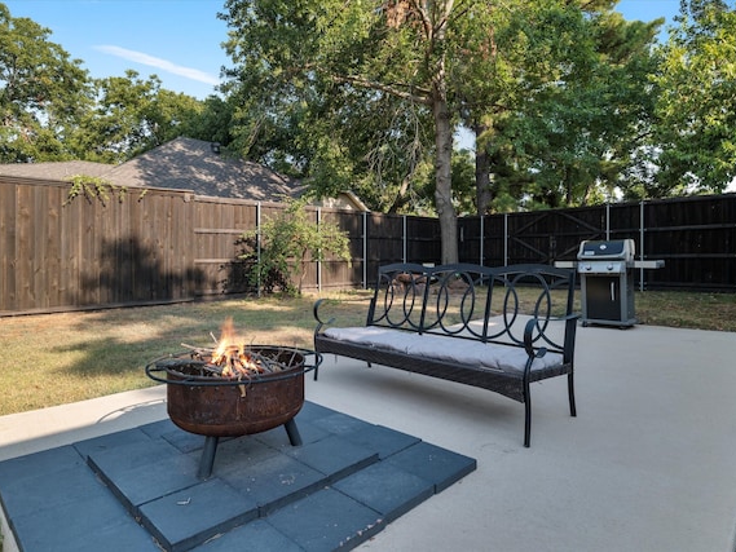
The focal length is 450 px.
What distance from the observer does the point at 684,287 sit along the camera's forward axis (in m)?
10.2

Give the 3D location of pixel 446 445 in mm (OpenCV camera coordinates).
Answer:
(438, 938, 2516)

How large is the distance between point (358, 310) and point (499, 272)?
4596mm

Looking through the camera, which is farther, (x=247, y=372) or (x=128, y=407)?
(x=128, y=407)

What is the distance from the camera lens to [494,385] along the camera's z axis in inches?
102

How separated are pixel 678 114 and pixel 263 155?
17.6 m

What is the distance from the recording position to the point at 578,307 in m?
8.34

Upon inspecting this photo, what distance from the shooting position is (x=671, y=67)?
7742 millimetres

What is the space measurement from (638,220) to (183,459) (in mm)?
11597

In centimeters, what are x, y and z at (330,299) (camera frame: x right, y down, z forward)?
(-79, 49, 960)

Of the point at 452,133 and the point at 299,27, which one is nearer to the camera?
the point at 299,27

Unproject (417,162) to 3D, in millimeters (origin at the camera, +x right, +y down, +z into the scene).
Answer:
(1418, -3272, 13064)

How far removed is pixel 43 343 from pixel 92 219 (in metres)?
3.23

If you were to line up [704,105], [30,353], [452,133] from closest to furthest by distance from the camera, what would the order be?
[30,353], [704,105], [452,133]

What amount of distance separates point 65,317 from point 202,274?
8.39 ft

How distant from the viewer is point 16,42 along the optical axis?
24.3 meters

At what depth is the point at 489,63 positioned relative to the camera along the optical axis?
1163cm

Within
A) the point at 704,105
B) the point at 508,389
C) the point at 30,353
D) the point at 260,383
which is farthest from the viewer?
the point at 704,105

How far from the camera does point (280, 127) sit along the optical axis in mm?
13481

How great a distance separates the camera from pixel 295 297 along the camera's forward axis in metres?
9.97

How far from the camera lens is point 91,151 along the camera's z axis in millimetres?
25792

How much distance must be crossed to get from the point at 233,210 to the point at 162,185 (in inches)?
227

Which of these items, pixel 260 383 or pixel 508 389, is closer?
pixel 260 383
